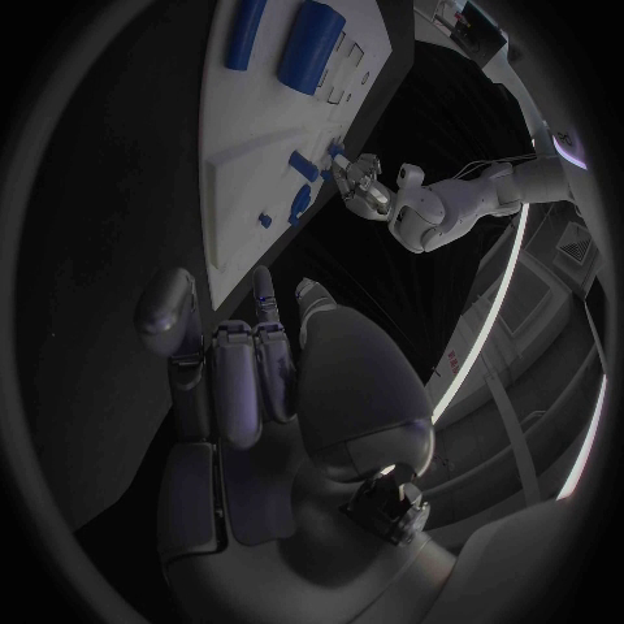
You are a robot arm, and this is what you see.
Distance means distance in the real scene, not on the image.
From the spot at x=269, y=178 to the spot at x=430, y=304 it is one hundred sixteen centimetres.
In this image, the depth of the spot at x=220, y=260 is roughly seventeen centimetres.
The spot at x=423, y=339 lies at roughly one hundred seven centimetres from the camera.
